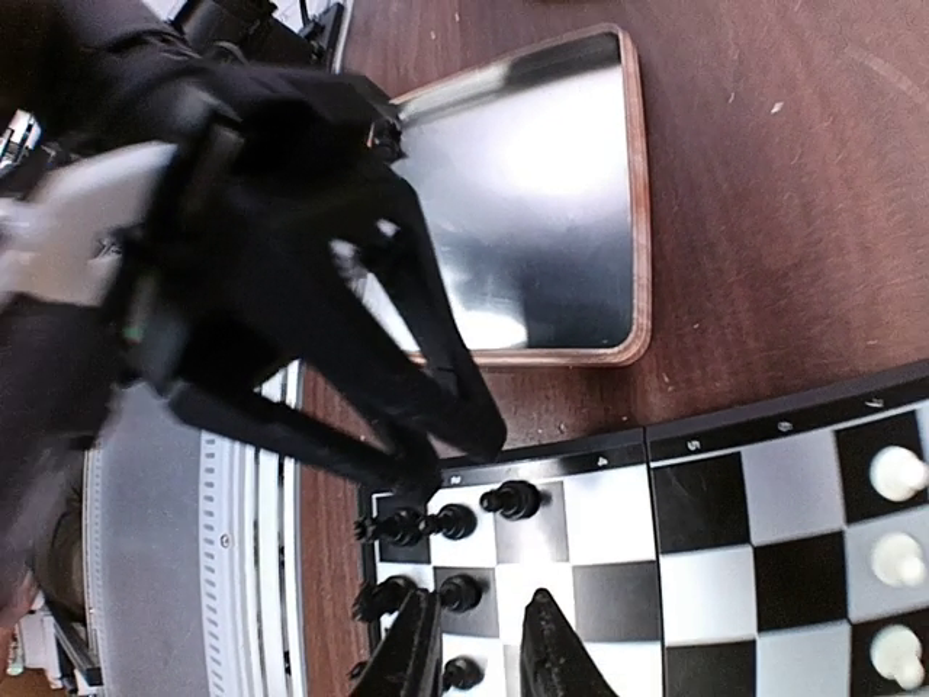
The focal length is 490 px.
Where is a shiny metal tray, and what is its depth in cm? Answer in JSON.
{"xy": [524, 163], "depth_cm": 23.4}
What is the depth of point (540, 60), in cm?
23.7
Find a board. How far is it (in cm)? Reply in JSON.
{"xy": [701, 545], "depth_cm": 14.1}
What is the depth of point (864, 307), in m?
0.14
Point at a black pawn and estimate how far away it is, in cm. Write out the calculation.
Position in the image: (514, 500)
Endpoints: (481, 500), (540, 500)
Size in the image = 540 − 481 = 59 px
True size ≈ 2.2 cm
Distance from the camera = focal length × true size ÷ size in the image = 490 × 2.2 ÷ 59 = 18.3 cm
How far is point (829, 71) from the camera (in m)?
0.16
